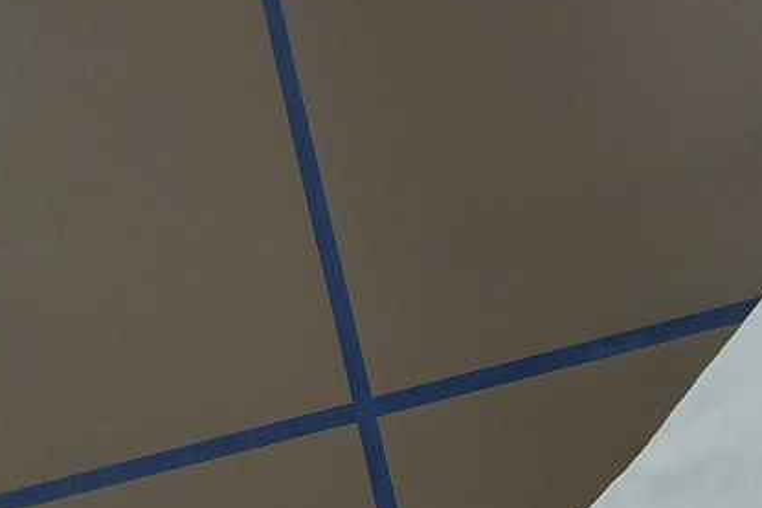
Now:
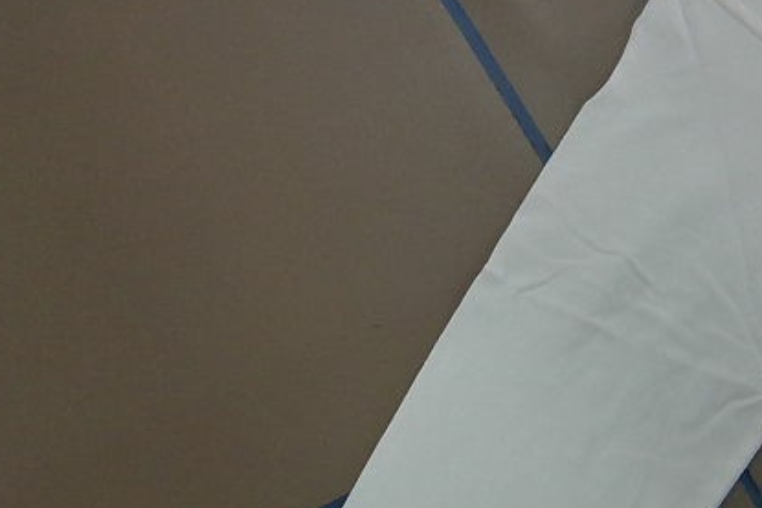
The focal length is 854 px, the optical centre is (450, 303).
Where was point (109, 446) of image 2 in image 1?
[534, 208]
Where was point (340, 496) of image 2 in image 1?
[752, 298]
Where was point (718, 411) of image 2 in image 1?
out of view
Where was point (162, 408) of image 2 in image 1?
[587, 180]
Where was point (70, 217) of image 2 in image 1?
out of view
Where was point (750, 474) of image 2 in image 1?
out of view
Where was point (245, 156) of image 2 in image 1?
out of view
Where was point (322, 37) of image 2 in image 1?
out of view
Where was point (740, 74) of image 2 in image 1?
out of view
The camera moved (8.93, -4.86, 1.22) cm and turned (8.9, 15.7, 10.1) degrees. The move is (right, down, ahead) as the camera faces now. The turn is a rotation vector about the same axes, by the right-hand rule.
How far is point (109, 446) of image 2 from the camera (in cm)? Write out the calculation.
In image 1: (534, 208)
Lens distortion: small
With the camera's turn undone = (534, 208) rotated by (-8.9, -15.7, -10.1) degrees = (293, 348)
Parallax in x = 293 - 109 = 184 px
Pixels from centre = 293 - 450 = -157 px
Depth = (focal length * move right - pixels from centre * move ahead) / parallax = (854 * 8.93 - (-157) * 1.22) / 184 = (7626.22 - (-191.54)) / 184 = 7817.76 / 184 = 42.5 cm
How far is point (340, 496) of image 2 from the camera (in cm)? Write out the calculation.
In image 1: (752, 298)
Lens distortion: small
With the camera's turn undone = (752, 298) rotated by (-8.9, -15.7, -10.1) degrees = (514, 398)
Parallax in x = 514 - 340 = 174 px
Pixels from centre = 514 - 450 = 64 px
Depth = (focal length * move right - pixels from centre * move ahead) / parallax = (854 * 8.93 - 64 * 1.22) / 174 = (7626.22 - 78.08) / 174 = 7548.14 / 174 = 43.4 cm
